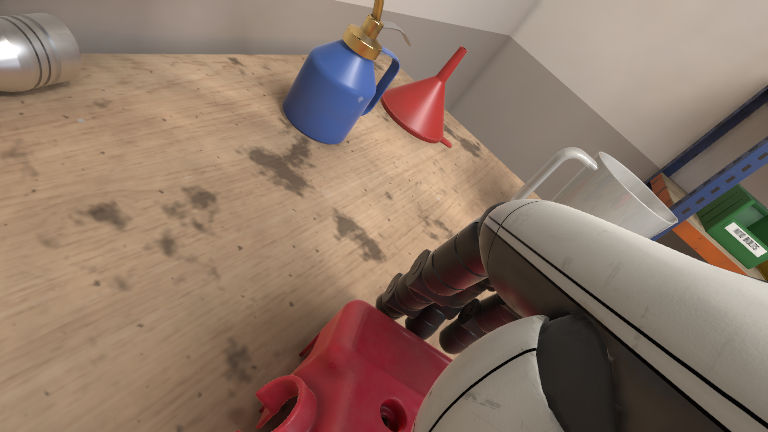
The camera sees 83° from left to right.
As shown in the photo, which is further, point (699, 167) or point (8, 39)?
point (699, 167)

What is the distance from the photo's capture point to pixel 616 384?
0.084m

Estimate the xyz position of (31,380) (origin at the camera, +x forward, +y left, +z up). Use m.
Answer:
(0.191, 0.155, -0.072)

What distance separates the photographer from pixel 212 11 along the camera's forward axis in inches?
17.69

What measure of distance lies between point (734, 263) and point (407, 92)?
99.6 centimetres

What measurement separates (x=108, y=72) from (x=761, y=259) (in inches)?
55.47

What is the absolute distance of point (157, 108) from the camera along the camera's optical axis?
35.4 cm

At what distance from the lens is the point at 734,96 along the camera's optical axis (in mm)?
1346

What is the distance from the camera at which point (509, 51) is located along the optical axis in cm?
159.3

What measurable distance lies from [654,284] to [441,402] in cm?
5.5

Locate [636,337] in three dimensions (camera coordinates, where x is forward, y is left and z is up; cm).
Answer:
(8.4, -4.8, -2.3)

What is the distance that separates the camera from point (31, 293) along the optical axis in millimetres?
213

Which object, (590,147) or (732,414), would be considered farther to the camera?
(590,147)

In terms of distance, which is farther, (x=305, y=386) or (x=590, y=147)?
(x=590, y=147)

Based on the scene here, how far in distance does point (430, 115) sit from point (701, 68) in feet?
4.019

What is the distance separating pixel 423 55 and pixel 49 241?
0.941 meters

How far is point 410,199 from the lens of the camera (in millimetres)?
494

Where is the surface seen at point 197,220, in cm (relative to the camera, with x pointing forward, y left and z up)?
(30.1, 12.9, -0.3)

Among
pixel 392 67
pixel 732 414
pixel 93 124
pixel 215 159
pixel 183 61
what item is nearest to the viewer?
pixel 732 414

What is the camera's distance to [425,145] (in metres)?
0.625

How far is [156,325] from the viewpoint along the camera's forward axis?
237 millimetres

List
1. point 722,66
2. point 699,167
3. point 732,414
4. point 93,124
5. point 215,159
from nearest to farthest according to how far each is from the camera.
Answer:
point 732,414
point 93,124
point 215,159
point 722,66
point 699,167

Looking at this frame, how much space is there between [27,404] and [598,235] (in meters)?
0.231
